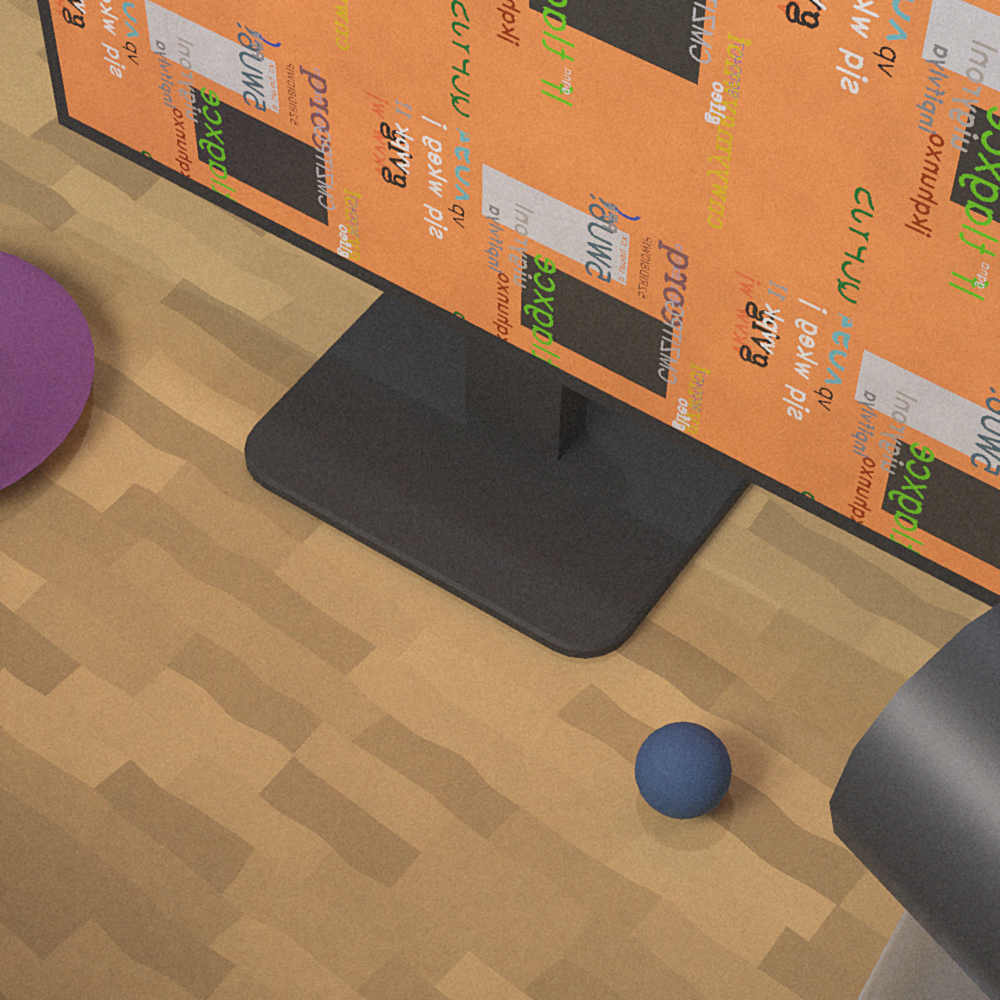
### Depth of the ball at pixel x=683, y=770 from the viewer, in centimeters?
About 105.1 centimeters

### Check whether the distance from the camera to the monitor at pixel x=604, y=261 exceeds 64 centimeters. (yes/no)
Yes

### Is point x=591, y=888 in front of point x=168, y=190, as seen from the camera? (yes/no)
Yes

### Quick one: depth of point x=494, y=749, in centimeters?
About 110.3 centimeters

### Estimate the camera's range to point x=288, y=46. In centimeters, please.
About 107.7 centimeters

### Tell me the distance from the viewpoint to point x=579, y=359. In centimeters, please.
About 110.8 centimeters

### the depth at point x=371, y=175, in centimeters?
About 110.6 centimeters

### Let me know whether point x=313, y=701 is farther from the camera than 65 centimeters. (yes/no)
Yes

